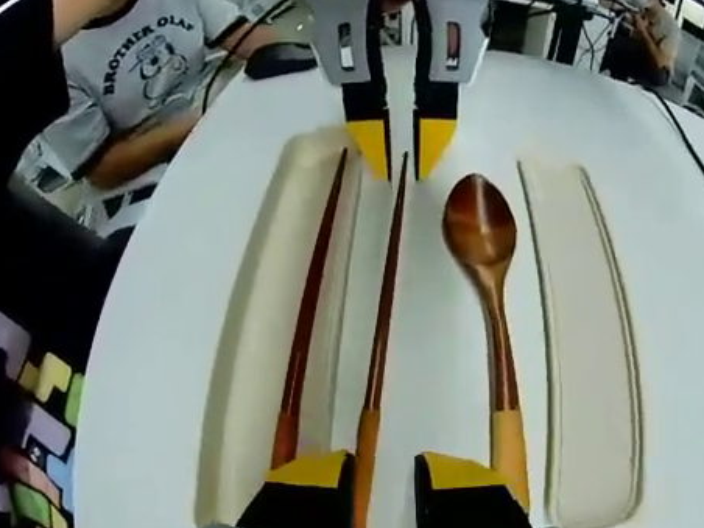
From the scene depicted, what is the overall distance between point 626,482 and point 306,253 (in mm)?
209

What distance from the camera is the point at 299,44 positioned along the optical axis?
1.097 feet

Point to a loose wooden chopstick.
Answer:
(380, 321)

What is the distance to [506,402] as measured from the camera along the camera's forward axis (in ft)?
0.385

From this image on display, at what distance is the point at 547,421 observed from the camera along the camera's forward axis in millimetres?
115

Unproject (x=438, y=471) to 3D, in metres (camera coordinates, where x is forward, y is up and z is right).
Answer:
(0.079, -0.060, 0.024)

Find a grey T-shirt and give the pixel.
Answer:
(151, 42)

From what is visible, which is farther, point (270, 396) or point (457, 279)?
point (457, 279)

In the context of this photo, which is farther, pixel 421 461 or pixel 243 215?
pixel 243 215

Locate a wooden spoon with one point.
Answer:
(486, 235)

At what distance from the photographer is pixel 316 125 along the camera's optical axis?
0.257m

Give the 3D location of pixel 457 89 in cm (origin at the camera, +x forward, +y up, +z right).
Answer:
(14.7, 9.2, 5.1)

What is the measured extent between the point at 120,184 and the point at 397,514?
64.0 cm

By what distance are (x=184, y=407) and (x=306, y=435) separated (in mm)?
68

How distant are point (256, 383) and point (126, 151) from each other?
570 mm

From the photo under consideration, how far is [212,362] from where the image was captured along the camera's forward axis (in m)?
0.153

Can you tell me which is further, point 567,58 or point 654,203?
point 567,58

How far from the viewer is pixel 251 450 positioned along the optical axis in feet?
0.411

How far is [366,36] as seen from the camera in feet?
0.439

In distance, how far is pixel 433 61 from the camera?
5.41 inches
